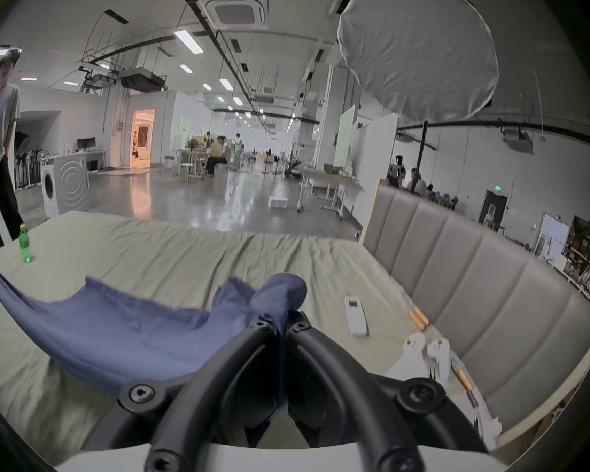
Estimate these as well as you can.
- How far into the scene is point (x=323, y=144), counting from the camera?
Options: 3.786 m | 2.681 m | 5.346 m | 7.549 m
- 5.346 m
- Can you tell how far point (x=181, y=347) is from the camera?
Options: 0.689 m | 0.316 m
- 0.316 m
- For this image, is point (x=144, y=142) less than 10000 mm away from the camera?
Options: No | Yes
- Yes
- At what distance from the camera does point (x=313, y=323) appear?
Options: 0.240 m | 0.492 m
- 0.492 m
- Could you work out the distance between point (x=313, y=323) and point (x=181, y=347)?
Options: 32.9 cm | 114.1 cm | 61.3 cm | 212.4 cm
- 32.9 cm
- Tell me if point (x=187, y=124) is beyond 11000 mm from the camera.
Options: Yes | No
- No
